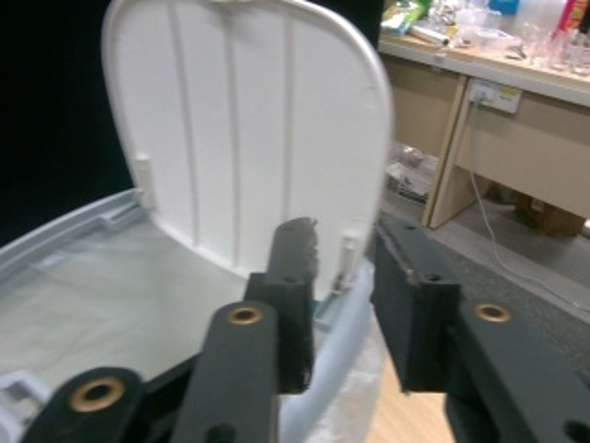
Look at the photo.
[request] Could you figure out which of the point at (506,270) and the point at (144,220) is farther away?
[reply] point at (506,270)
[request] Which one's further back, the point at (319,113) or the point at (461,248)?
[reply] point at (461,248)
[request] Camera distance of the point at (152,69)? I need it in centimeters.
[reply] 21.8
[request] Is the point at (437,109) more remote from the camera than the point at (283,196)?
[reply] yes
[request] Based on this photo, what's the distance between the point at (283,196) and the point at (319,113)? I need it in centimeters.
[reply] 5.2
